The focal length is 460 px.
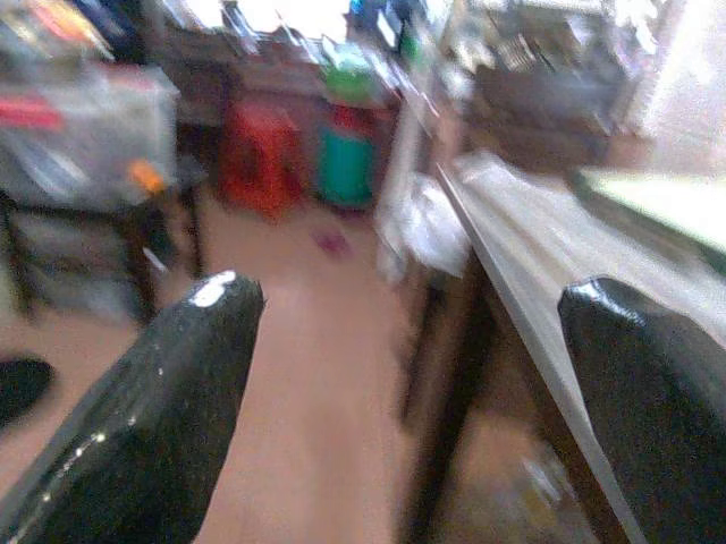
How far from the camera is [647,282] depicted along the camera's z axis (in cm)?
33.6

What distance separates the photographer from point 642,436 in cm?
7.3

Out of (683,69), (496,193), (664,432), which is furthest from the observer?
(683,69)

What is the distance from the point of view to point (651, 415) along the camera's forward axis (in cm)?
7.0

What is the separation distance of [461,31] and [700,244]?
3.106 ft

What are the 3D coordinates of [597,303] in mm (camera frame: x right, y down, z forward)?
(44, 7, 87)

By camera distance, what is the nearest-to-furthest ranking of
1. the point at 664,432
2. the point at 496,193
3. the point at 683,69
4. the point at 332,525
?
the point at 664,432 < the point at 496,193 < the point at 332,525 < the point at 683,69

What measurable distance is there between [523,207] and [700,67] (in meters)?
0.881

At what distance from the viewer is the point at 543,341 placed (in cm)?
24.5

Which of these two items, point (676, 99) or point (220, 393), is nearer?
point (220, 393)

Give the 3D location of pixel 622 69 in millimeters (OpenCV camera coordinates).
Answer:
(627, -480, 1125)

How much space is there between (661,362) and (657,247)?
388 millimetres

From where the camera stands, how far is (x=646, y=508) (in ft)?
0.237

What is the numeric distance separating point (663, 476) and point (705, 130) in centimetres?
120.0

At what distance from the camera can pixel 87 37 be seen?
105.0 centimetres

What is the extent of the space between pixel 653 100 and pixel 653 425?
1331 millimetres

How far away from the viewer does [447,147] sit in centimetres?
118.8

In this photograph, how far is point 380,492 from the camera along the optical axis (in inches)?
37.63

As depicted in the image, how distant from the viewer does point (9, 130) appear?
0.951 metres

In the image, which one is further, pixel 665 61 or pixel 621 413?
pixel 665 61

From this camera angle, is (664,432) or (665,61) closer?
(664,432)

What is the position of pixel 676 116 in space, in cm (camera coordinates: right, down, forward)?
(72.7, -35.1, 107.6)

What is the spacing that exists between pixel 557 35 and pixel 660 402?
1221 mm
